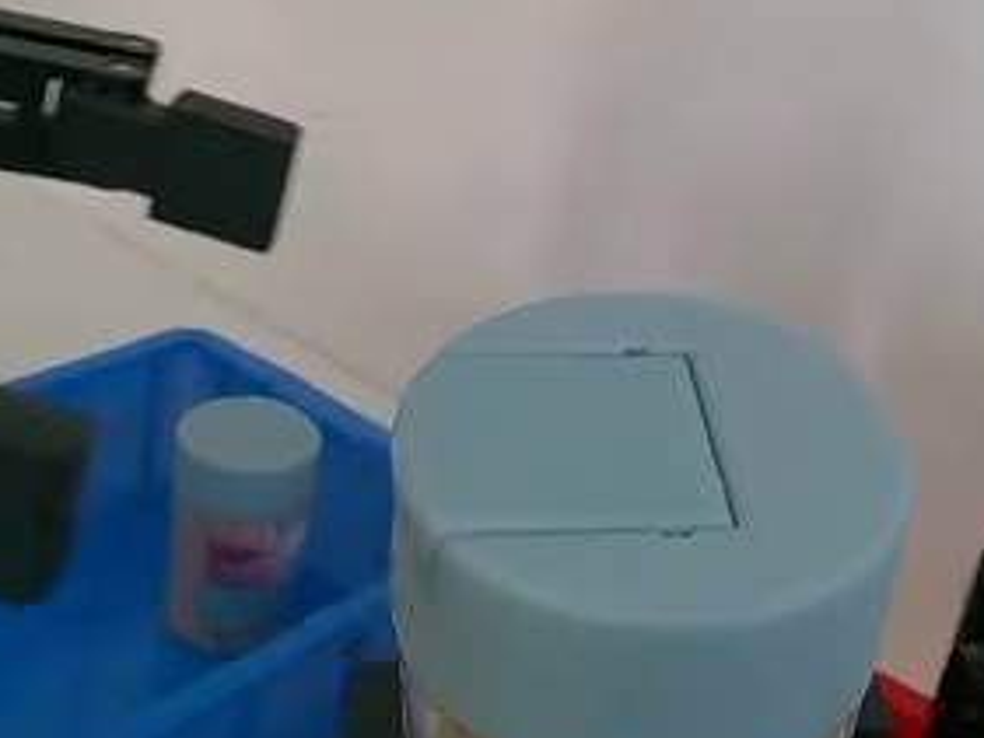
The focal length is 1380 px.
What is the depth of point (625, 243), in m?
0.581
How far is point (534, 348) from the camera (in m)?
0.131
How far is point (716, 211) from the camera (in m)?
0.551
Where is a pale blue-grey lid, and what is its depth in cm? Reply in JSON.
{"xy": [660, 494], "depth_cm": 11.5}
